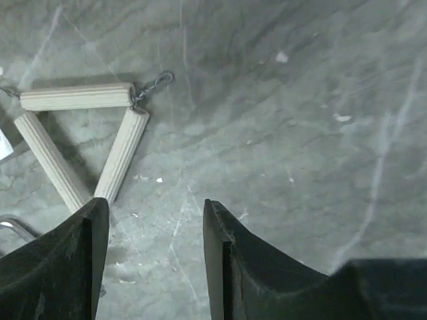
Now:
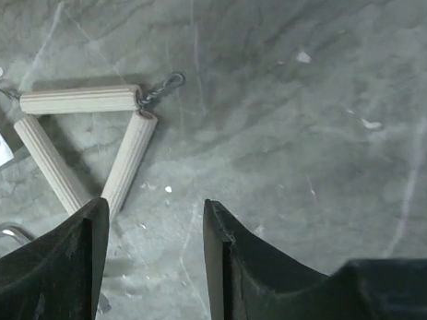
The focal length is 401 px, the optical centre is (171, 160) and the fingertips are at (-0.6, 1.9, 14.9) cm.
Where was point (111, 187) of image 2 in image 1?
[106, 179]
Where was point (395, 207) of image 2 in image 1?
[365, 192]
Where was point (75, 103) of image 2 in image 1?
[72, 100]
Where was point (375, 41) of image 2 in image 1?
[344, 44]
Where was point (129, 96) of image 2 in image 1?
[123, 93]
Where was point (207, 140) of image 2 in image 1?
[195, 133]
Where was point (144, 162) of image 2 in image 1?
[136, 155]
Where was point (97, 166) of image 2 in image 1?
[92, 159]
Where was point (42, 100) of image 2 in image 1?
[42, 97]
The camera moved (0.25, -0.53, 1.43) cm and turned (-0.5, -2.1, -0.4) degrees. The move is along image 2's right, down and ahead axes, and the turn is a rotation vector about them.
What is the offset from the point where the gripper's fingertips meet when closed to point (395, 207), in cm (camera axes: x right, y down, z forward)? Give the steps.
Match in image 1: (365, 192)
Lens distortion: small
Without the rotation = (365, 192) rotated by (0.5, 2.1, 0.4) degrees = (383, 190)
Parallax in y = 190 - 207 = -17 px
Pixels from centre = 190 - 160 = 30 px
Depth = (focal length * move down - pixels from centre * move ahead) / parallax = (401 * (-0.53) - 30 * 1.43) / (-17) = (-212.53 - 42.9) / (-17) = -255.43 / (-17) = 15.0 cm
Right of the camera = (x - centre x) * depth / focal length = (395 - 171) * 15.0 / 401 = 8.4 cm
Down from the camera = (y - centre y) * depth / focal length = (207 - 160) * 15.0 / 401 = 1.8 cm
Offset = (right, down, depth) - fingertips = (8.4, 1.8, 15.0) - (-0.6, 1.9, 14.9) = (9.0, -0.1, 0.1) cm
Would the fingertips close on that exact spot? no
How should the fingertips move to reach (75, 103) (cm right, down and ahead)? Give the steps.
Match in image 1: (72, 100)
Lens distortion: small
Without the rotation = (72, 100) rotated by (0.5, 2.1, 0.4) degrees = (88, 96)
Parallax in x = 88 - 75 = 13 px
Pixels from centre = 88 - 171 = -83 px
Depth = (focal length * move right - pixels from centre * move ahead) / parallax = (401 * 0.25 - (-83) * 1.43) / 13 = (100.25 - (-118.69)) / 13 = 218.94 / 13 = 16.8 cm
Right of the camera = (x - centre x) * depth / focal length = (75 - 171) * 16.8 / 401 = -4.0 cm
Down from the camera = (y - centre y) * depth / focal length = (103 - 160) * 16.8 / 401 = -2.4 cm
Offset = (right, down, depth) - fingertips = (-4.0, -2.4, 16.8) - (-0.6, 1.9, 14.9) = (-3.4, -4.3, 1.9) cm
Would the fingertips close on that exact spot? no
